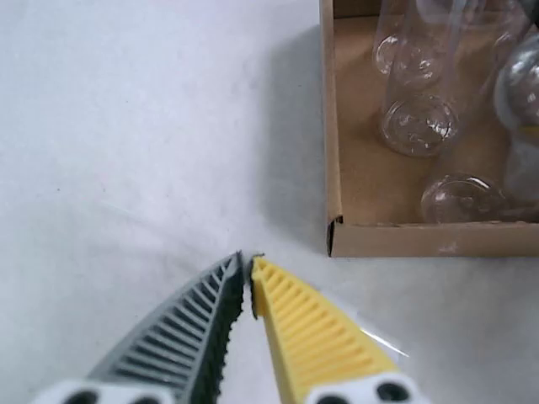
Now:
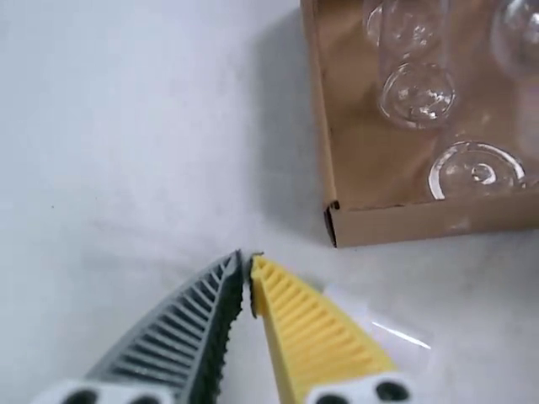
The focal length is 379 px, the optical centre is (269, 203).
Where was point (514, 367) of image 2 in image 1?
[483, 380]
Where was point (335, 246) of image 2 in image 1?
[330, 255]
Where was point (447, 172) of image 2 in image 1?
[438, 198]
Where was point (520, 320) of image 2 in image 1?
[492, 338]
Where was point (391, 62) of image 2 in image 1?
[396, 90]
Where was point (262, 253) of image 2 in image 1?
[263, 255]
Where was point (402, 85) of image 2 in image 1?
[404, 112]
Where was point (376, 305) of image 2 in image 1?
[363, 313]
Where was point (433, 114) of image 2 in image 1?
[429, 144]
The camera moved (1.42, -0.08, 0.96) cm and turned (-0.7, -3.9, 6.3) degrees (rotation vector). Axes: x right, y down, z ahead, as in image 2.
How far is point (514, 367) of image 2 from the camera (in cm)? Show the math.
Match in image 1: (483, 380)
Lens distortion: small
With the camera's turn undone = (483, 380) rotated by (0.7, 3.9, -6.3) degrees = (536, 355)
Parallax in x = 536 - 514 = 22 px
Pixels from centre = 536 - 269 = 267 px
Depth = (focal length * move right - pixels from centre * move ahead) / parallax = (379 * 1.42 - 267 * 0.96) / 22 = (538.18 - 256.32) / 22 = 281.86 / 22 = 12.8 cm
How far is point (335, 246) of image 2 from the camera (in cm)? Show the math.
Match in image 1: (330, 255)
Lens distortion: small
With the camera's turn undone = (330, 255) rotated by (0.7, 3.9, -6.3) degrees = (362, 242)
Parallax in x = 362 - 335 = 27 px
Pixels from centre = 362 - 269 = 93 px
Depth = (focal length * move right - pixels from centre * move ahead) / parallax = (379 * 1.42 - 93 * 0.96) / 27 = (538.18 - 89.28) / 27 = 448.9 / 27 = 16.6 cm
